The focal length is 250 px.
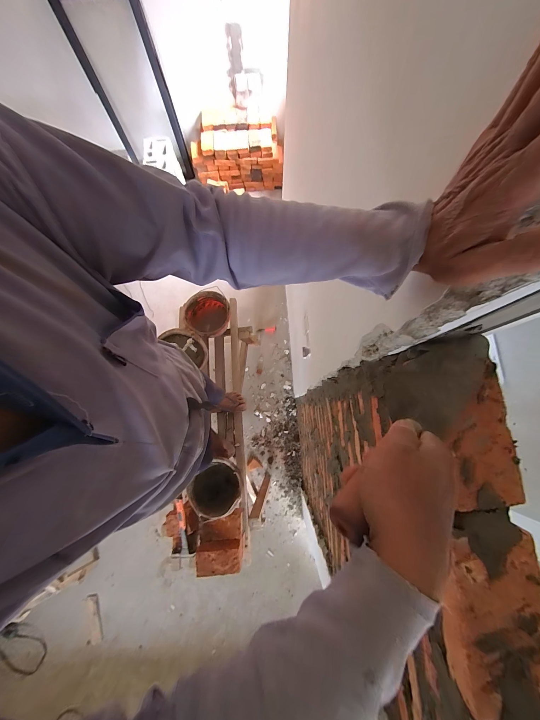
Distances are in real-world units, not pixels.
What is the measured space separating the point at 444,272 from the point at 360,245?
0.076 metres

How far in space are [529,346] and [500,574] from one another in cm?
135.9

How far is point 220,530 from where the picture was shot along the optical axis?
111.3cm

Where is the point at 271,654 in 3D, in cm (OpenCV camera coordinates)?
(0.1, 19.0, 16.0)

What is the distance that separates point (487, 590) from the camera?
28.4 cm

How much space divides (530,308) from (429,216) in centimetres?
16.1

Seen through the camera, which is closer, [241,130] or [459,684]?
[459,684]

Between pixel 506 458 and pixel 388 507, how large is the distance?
0.834ft

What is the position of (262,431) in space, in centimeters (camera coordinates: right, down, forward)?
(-6.4, 59.9, 207.3)

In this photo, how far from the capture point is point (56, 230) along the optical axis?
188 millimetres

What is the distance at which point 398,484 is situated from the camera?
0.169m

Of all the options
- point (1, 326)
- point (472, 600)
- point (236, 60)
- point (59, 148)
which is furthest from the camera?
point (236, 60)

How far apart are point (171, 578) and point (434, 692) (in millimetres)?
2148

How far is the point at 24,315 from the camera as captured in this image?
165 millimetres

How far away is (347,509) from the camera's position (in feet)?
0.620

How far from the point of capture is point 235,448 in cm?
126.9

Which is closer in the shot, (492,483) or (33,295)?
(33,295)

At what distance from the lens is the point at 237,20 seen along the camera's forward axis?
4.800 ft

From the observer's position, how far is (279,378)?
7.041ft

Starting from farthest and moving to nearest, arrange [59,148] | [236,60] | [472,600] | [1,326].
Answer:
1. [236,60]
2. [472,600]
3. [59,148]
4. [1,326]

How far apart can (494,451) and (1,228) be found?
514 millimetres

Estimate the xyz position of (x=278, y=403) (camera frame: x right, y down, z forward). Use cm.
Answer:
(7.4, 37.0, 211.8)

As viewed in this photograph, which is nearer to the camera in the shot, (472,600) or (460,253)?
(460,253)
